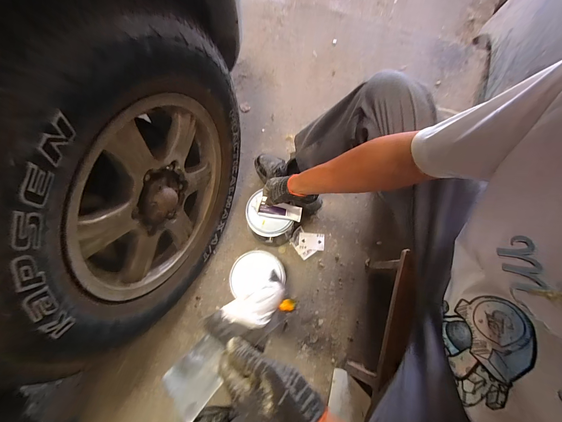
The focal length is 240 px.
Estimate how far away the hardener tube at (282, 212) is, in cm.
67.8
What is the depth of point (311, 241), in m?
0.815
